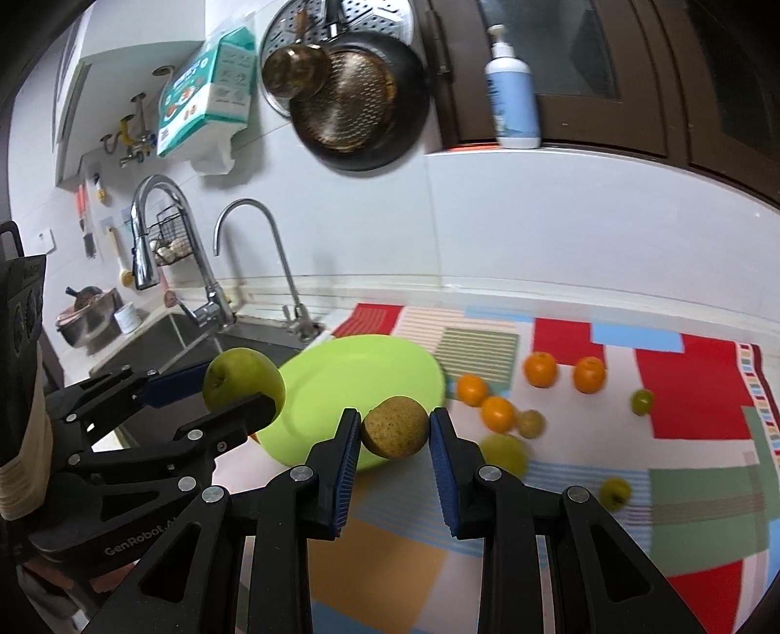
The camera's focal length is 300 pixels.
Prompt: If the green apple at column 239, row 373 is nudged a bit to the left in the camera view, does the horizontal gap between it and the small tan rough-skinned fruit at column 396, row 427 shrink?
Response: No.

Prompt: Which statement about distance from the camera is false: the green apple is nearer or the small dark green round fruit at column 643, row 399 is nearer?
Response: The small dark green round fruit is nearer.

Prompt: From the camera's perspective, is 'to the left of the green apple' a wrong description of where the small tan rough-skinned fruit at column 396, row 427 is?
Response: Yes.

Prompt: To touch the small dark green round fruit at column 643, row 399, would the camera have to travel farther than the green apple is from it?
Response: Yes.

